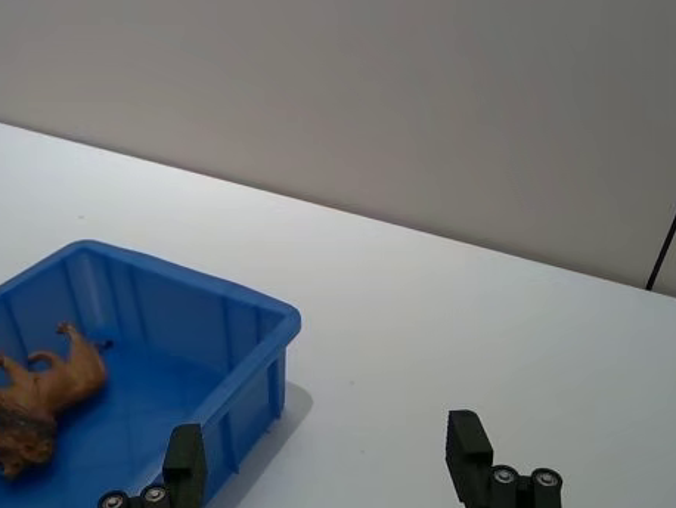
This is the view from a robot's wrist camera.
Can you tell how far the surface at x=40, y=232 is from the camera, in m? 0.529
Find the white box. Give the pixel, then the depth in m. can't see any white box
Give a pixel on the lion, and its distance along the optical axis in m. x=37, y=397, 0.318m
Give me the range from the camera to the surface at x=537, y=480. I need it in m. 0.141
